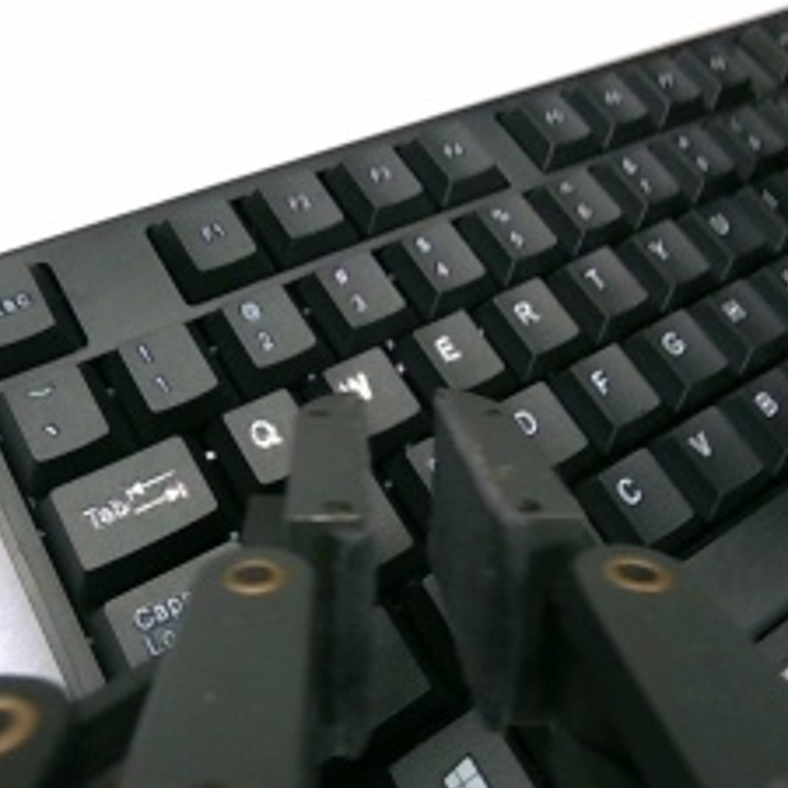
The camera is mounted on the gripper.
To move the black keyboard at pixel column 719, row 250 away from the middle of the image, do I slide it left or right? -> Right.
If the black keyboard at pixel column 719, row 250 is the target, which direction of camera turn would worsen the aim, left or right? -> Left.
